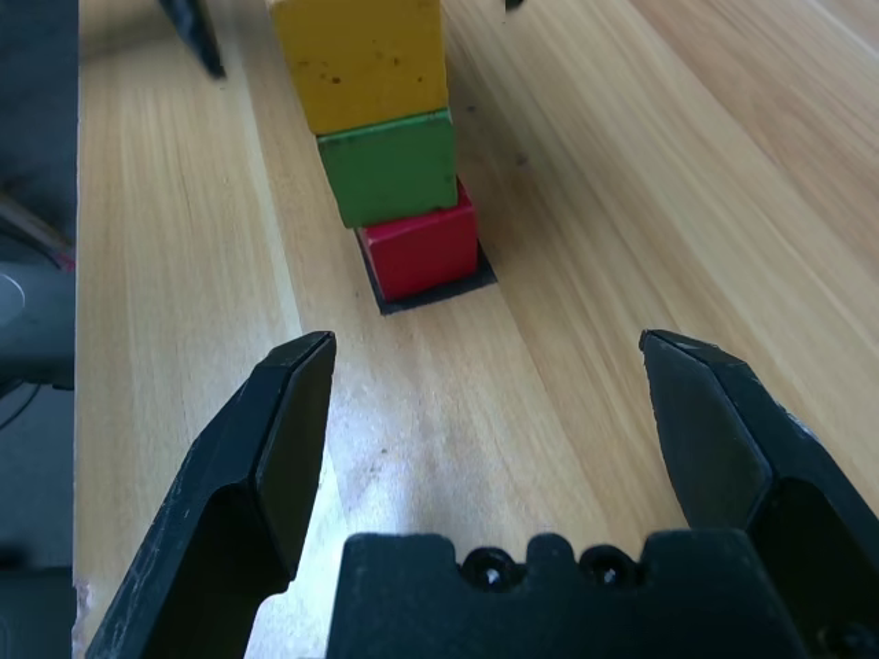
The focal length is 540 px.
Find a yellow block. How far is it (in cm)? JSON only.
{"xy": [360, 62], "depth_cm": 13.6}
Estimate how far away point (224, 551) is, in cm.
7.8
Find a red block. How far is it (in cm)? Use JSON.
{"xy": [422, 247], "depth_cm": 19.2}
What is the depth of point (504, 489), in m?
0.177
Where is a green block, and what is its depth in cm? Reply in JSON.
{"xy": [397, 164], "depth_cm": 16.3}
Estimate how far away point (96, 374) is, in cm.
20.8
